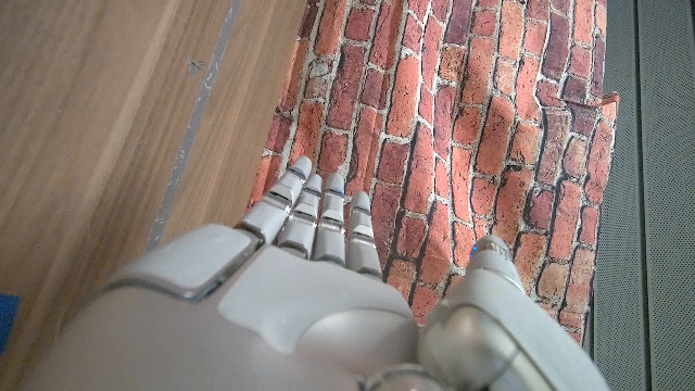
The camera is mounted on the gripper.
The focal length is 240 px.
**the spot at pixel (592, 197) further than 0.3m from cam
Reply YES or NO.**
YES

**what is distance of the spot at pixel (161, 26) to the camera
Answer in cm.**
19

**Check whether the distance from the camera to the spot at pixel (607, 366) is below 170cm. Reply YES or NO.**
YES

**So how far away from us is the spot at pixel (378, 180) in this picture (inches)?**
21

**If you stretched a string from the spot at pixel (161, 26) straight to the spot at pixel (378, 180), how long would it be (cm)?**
42

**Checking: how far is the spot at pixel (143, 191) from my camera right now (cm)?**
21

